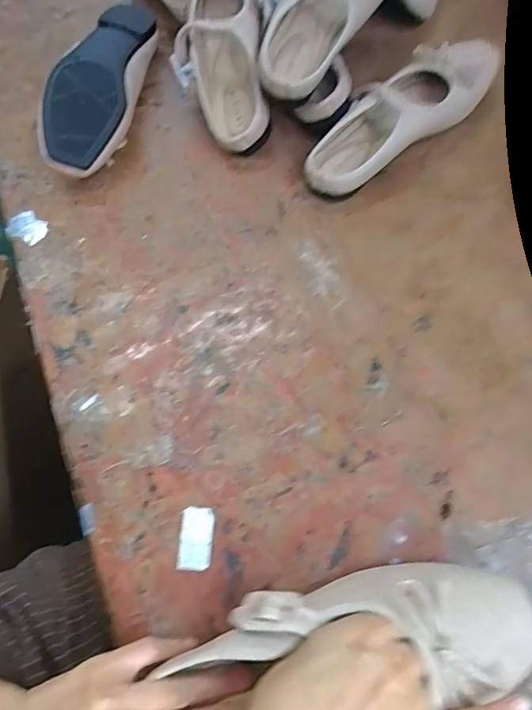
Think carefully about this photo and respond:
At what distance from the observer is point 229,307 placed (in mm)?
418

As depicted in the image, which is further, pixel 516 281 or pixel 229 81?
pixel 229 81

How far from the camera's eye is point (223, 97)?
19.70 inches

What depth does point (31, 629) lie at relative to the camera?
0.37 m

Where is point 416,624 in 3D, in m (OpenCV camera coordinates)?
(0.086, 0.154, 0.268)

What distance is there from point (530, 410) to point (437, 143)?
0.942ft

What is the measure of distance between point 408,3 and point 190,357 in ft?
1.55

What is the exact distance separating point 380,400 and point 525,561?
146mm

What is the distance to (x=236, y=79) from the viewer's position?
1.594 ft

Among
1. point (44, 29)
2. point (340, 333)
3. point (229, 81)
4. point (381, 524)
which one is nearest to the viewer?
point (381, 524)

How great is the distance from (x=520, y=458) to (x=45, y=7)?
2.446 ft

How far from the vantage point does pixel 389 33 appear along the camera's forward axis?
22.04 inches

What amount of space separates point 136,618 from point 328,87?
1.561 ft

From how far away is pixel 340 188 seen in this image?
0.45 meters

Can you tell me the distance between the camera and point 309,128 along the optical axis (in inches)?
19.06

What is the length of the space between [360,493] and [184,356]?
180 millimetres

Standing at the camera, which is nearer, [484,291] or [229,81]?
[484,291]

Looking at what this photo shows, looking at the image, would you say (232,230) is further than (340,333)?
Yes

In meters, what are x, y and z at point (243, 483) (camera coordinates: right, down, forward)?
(-0.017, 0.097, 0.352)

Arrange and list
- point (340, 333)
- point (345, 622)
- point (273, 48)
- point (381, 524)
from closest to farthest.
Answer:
point (345, 622), point (381, 524), point (340, 333), point (273, 48)

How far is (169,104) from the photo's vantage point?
536 millimetres

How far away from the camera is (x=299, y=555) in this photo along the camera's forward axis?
1.081 feet

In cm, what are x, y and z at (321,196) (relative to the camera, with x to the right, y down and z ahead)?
(5.4, -15.5, 45.7)
